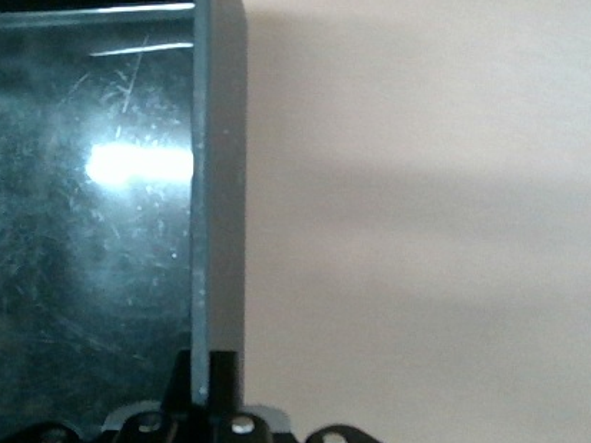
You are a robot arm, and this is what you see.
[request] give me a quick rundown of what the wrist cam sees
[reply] A dark, glossy, scratched panel with a grey edge fills the left side, with a bright light reflection on it. The right side is a plain pale surface with soft shadows. Some black hardware with round metallic fasteners or holes shows along the bottom edge.
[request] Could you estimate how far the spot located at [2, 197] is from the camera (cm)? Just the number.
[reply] 25.4
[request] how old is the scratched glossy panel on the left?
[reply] Can't tell its age from a photo.
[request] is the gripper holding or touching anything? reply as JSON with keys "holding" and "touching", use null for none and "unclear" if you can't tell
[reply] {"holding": "unclear", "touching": "unclear"}
